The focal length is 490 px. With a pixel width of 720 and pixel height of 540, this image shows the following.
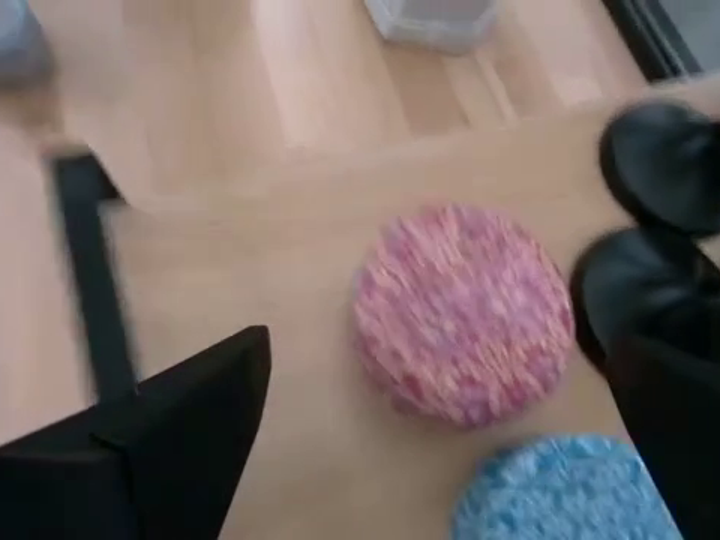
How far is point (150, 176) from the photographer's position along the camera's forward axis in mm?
329

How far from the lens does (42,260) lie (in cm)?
30.2

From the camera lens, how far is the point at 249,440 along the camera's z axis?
98 millimetres

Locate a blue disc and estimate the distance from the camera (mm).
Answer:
(566, 488), 111 mm

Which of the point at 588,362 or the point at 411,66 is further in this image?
the point at 411,66

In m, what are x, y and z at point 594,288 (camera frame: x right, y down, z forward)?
(0.084, 0.007, 0.166)

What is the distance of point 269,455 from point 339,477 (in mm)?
22

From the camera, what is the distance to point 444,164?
7.54 inches

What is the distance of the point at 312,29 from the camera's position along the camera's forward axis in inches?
15.39

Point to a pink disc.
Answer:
(464, 314)

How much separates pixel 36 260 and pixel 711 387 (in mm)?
338

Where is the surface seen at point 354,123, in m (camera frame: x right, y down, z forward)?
(-0.003, -0.109, 0.363)

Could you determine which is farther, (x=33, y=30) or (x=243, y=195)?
(x=33, y=30)

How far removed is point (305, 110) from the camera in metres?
0.362

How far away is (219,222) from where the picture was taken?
16.9 centimetres

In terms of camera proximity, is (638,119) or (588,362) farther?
(638,119)

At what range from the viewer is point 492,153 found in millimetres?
196

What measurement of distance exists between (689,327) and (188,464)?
166mm

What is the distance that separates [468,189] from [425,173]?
0.018 m
